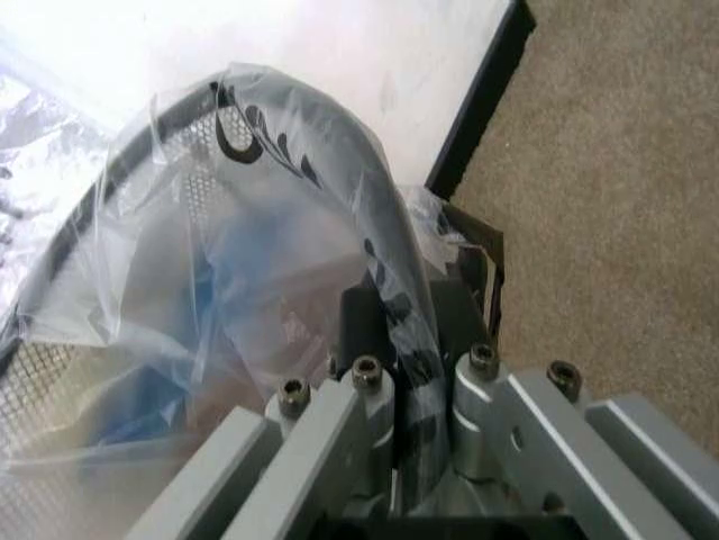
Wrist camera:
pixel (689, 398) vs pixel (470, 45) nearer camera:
Pixel (689, 398).
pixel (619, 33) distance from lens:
40.8 cm.
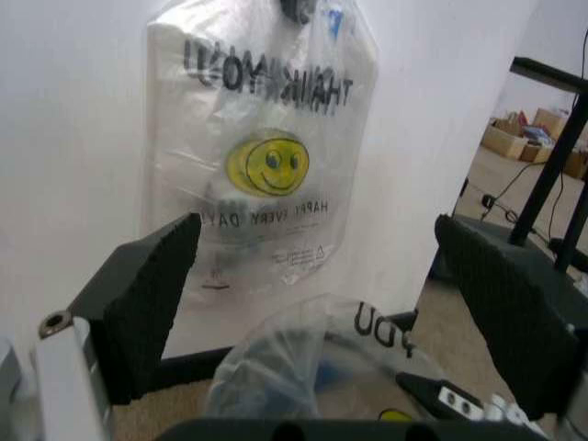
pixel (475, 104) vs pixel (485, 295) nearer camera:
Pixel (485, 295).
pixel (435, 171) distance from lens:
63.6 cm.
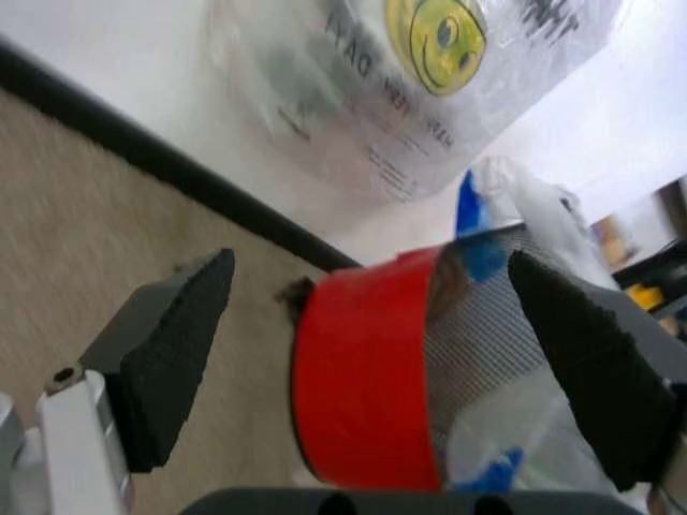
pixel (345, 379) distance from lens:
30.9 cm.
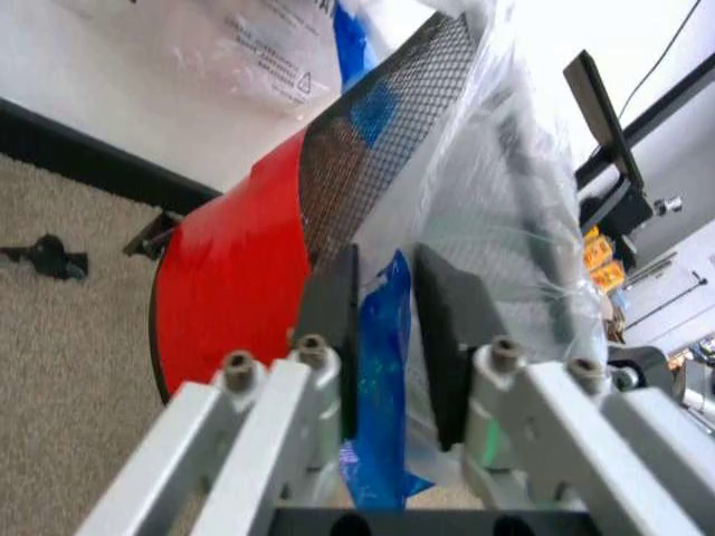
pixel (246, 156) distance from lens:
49.0 cm.
